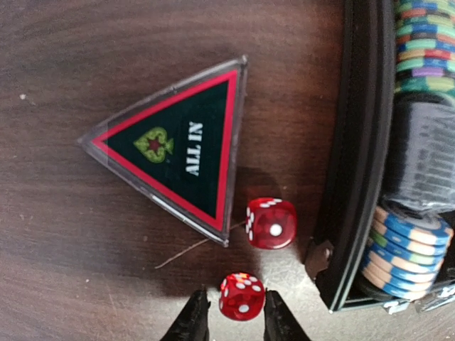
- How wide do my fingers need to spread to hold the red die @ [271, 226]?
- Probably around 0.7 in.
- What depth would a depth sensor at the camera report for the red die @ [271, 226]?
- The red die @ [271, 226] sits about 3.2 in away.
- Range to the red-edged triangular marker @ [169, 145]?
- Somewhere near 3.3 in.
